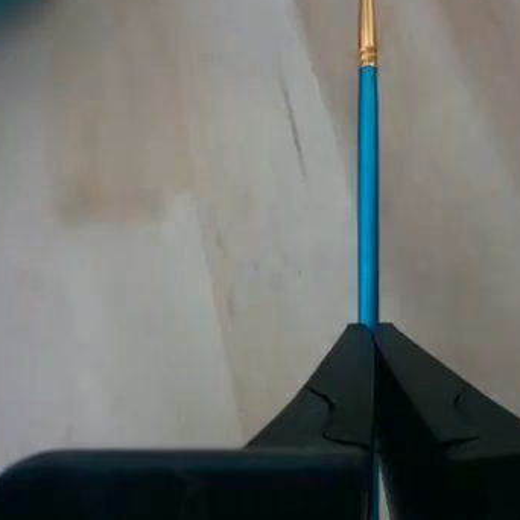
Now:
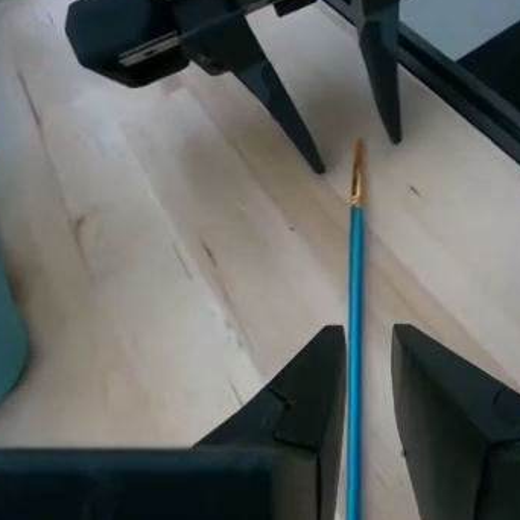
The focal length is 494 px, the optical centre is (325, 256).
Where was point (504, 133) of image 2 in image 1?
out of view
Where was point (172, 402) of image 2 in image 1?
[194, 58]
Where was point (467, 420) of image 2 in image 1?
on the gripper
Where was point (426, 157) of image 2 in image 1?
out of view
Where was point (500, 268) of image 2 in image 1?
out of view
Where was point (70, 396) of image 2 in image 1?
[75, 22]
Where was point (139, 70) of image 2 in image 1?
out of view
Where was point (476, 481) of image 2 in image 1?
on the gripper
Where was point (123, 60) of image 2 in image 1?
out of view
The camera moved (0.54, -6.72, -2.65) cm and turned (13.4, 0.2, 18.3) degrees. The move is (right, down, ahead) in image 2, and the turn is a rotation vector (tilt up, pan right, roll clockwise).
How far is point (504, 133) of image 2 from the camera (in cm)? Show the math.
Same point in image 1: out of view, so can't triangulate
Depth by eye ≈ 22.2 cm
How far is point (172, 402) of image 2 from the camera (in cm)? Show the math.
Same point in image 1: (194, 58)
Lens distortion: small
With the camera's turn undone = (194, 58) rotated by (-13.4, -0.2, -18.3) degrees = (164, 228)
Parallax in y = 228 − 402 = -174 px
Pixels from centre = 228 − 256 = -28 px
Depth = (focal length × move down − pixels from centre × move ahead) / parallax = (494 × (-6.72) − (-28) × (-2.65)) / (-174) = (-3319.68 − 74.2) / (-174) = -3393.88 / (-174) = 19.5 cm
